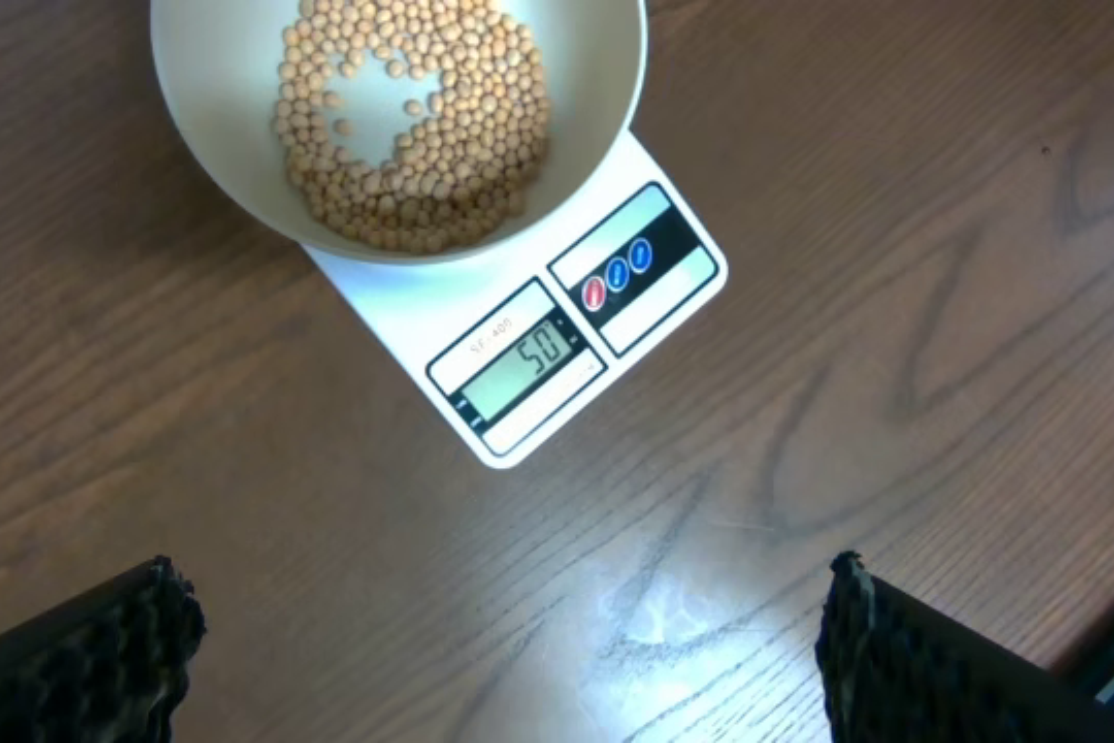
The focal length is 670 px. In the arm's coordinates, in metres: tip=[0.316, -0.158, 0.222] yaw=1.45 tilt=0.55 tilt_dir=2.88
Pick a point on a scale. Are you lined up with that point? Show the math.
Scale: at (574, 329)
Where the gripper would land: (470, 482)
Offset right in the image ≈ 0.047 m
Offset up in the image ≈ 0.072 m
Image right, in the arm's axes = (cos(yaw), sin(yaw)) = (cos(1.45), sin(1.45)) = (0.121, 0.993)
Image up, in the arm's axes = (-sin(yaw), cos(yaw)) = (-0.993, 0.121)
Move = offset right * image right + offset up * image up = 0.047 * (0.121, 0.993) + 0.072 * (-0.993, 0.121) = (-0.066, 0.055) m
Target = tip + move = (0.316, -0.158) + (-0.066, 0.055) = (0.250, -0.103) m
Length of the move = sqrt((-0.066)^2 + 0.055^2) = 0.086 m
Lined up (within 0.02 m)? 0.086 >= 0.02, so no
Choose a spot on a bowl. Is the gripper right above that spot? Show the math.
Bowl: at (203, 124)
Where the gripper would land: (470, 482)
Offset right in the image ≈ -0.097 m
Offset up in the image ≈ 0.128 m
Image right, in the arm's axes = (cos(yaw), sin(yaw)) = (cos(1.45), sin(1.45)) = (0.121, 0.993)
Image up, in the arm's axes = (-sin(yaw), cos(yaw)) = (-0.993, 0.121)
Move = offset right * image right + offset up * image up = -0.097 * (0.121, 0.993) + 0.128 * (-0.993, 0.121) = (-0.139, -0.081) m
Target = tip + move = (0.316, -0.158) + (-0.139, -0.081) = (0.177, -0.239) m
Length of the move = sqrt((-0.139)^2 + (-0.081)^2) = 0.161 m
Lined up (within 0.02 m)? 0.161 >= 0.02, so no
